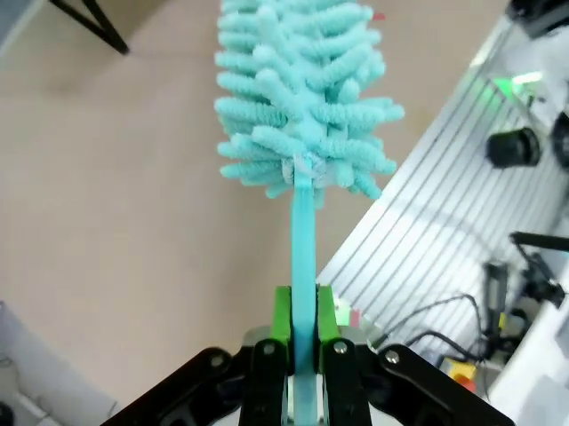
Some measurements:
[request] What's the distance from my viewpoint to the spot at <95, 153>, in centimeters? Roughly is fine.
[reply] Somewhere near 36cm.
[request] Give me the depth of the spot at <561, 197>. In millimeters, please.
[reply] Roughly 640mm.
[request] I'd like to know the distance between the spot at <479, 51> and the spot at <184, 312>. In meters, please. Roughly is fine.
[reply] Roughly 0.61m.
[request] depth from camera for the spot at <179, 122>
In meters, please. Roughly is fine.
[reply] Depth: 0.37m.
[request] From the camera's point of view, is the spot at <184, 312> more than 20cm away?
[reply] yep
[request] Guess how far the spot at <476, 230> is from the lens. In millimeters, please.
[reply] Somewhere near 598mm.
